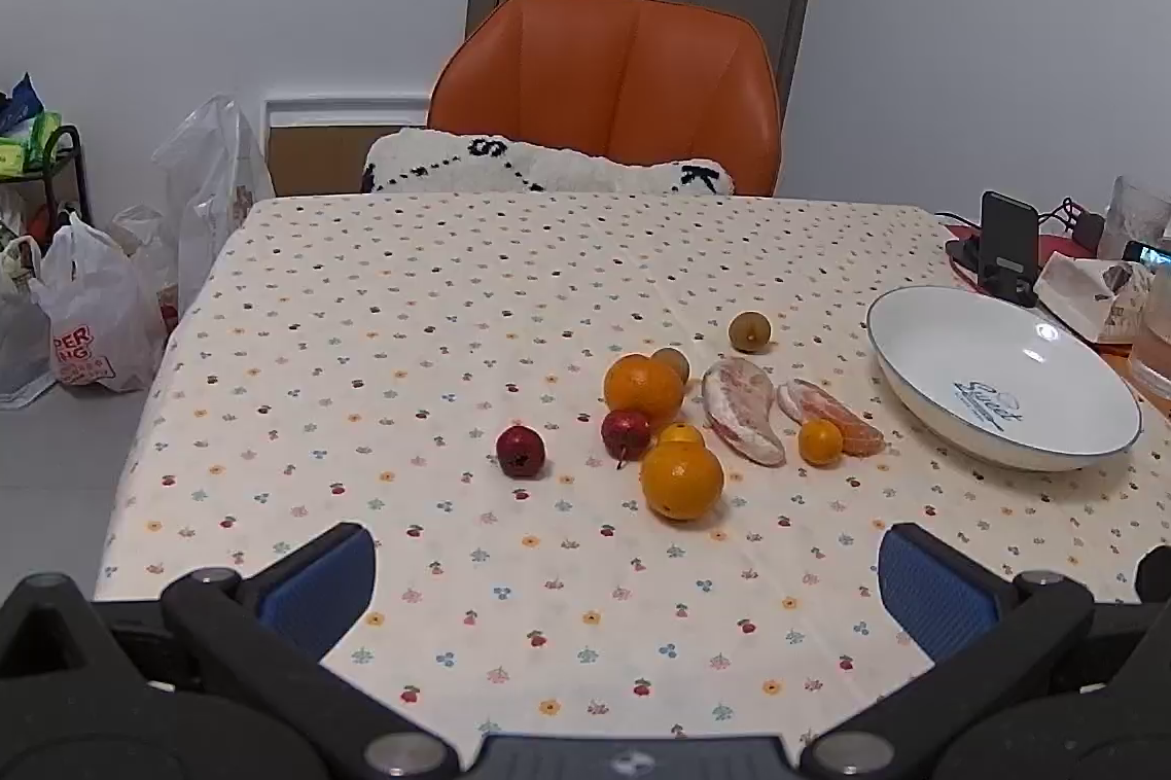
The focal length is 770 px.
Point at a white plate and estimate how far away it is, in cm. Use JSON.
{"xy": [989, 373], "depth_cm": 52.3}
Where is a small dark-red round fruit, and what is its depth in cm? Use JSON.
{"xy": [521, 448], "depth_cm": 36.8}
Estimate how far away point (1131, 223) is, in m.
0.688
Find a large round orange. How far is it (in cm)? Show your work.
Location: (646, 387)
Endpoints: (605, 377), (681, 399)
Size in the image = √((681 − 605)² + (399 − 377)²) = 79 px
Actual size ≈ 4.3 cm
Distance = focal length × actual size ÷ size in the image = 770 × 4.3 ÷ 79 = 41.9 cm
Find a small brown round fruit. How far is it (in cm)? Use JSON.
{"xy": [749, 331], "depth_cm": 50.2}
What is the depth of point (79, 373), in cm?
134.2
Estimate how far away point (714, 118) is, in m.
0.982
